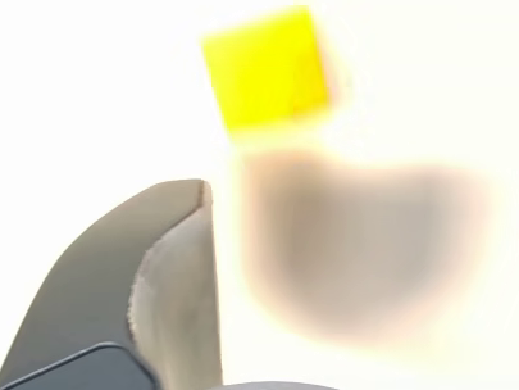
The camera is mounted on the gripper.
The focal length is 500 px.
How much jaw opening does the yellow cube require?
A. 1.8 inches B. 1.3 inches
A. 1.8 inches
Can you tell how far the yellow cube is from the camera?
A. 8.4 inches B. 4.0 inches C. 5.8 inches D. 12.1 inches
A. 8.4 inches
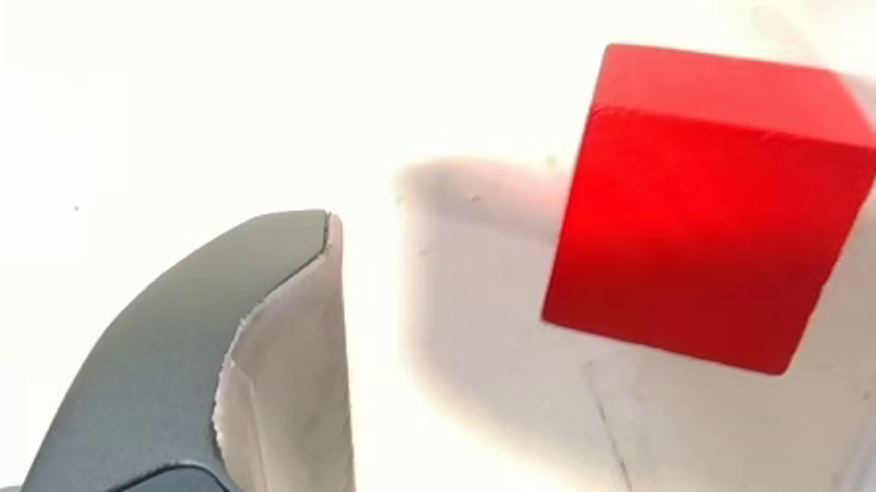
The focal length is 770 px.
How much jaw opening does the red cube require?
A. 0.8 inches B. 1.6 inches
B. 1.6 inches
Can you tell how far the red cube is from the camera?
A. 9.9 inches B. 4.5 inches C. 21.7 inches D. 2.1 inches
B. 4.5 inches
